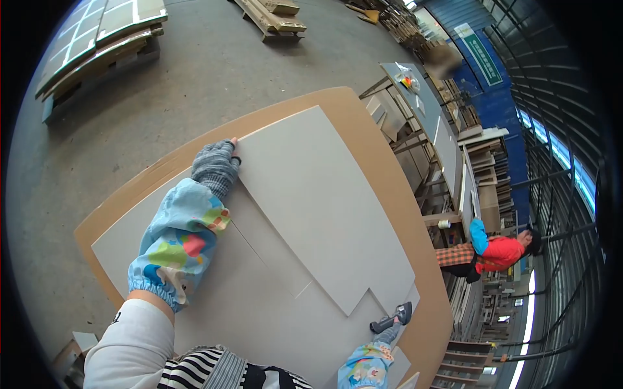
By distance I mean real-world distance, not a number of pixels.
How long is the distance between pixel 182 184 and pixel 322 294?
1.282 ft

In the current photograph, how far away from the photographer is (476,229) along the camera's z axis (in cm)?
108.8

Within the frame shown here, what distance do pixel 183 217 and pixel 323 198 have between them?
331 mm

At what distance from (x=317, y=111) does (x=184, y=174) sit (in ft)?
1.347

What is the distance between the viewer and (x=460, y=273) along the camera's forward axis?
1263mm

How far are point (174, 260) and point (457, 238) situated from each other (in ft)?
8.737

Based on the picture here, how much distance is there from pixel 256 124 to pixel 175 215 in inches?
13.06

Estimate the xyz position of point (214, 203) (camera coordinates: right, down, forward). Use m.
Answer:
(-0.150, 0.001, 0.290)

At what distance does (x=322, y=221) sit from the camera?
1.590 feet

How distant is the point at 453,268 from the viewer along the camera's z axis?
1.332 m

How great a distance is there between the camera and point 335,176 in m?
0.528

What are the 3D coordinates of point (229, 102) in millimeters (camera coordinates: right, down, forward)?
(-603, -764, 1286)

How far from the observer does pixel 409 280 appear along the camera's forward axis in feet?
2.205

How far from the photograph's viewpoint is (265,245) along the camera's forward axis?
416mm

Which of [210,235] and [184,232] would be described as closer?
[184,232]

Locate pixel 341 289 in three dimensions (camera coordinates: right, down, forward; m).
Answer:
(0.086, 0.228, 0.483)

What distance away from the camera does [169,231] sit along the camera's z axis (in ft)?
0.829

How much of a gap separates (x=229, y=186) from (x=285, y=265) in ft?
0.691

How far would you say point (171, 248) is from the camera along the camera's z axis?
230 mm
